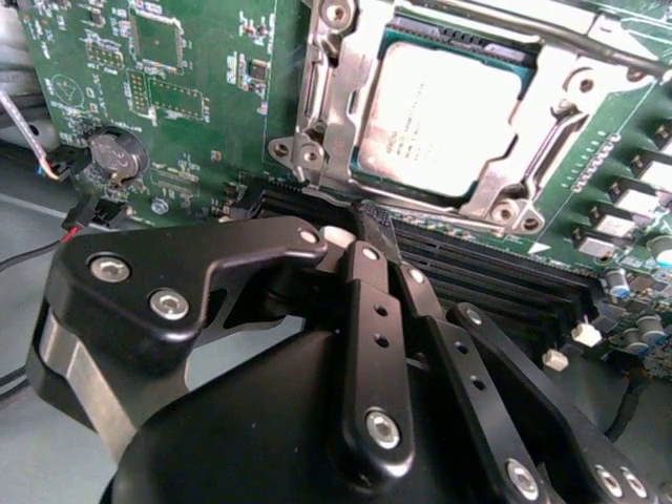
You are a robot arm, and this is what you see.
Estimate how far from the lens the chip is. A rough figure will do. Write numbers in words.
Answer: Twelve centimetres.
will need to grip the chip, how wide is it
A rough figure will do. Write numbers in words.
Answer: Four centimetres.
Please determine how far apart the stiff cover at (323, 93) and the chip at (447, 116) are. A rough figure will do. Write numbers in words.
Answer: Four centimetres.
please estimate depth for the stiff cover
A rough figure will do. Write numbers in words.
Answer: Thirteen centimetres.
